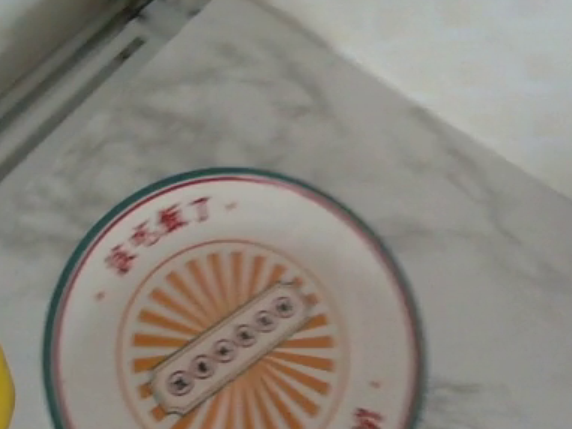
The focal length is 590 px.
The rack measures 2.9 cm across.
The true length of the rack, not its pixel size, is 9.9 cm.
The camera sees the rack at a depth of 31.8 cm.
